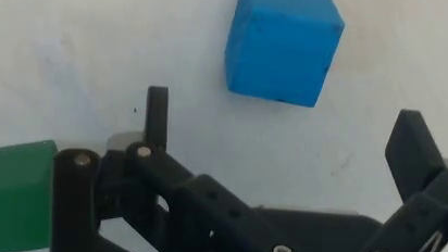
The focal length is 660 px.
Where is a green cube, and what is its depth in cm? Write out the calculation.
Position in the image: (5, 193)
Opposite edges: (5, 147), (20, 251)
Apparent span = sqrt((20 - 5)^2 + (251 - 147)^2) = 105 px
Real span: about 6.7 cm
Depth = focal length * real span / apparent span = 660 * 6.7 / 105 = 42.1 cm
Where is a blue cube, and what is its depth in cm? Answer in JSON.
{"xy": [288, 26], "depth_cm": 33.5}
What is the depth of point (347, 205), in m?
0.463
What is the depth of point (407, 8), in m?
0.384
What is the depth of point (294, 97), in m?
0.358
